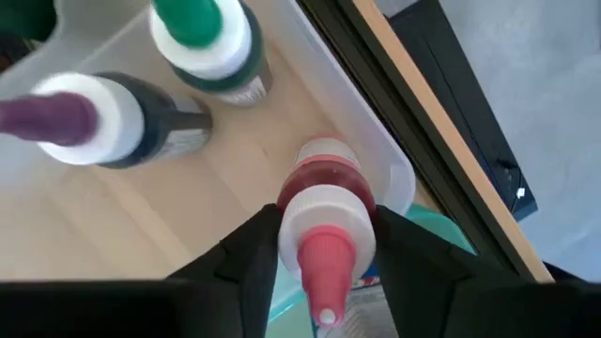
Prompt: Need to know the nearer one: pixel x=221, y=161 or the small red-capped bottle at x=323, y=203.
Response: The small red-capped bottle at x=323, y=203.

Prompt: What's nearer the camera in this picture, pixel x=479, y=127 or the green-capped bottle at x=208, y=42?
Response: The green-capped bottle at x=208, y=42.

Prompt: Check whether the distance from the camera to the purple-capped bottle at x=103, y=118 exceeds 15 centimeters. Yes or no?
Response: No.

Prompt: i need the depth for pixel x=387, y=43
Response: Roughly 16.9 centimeters.

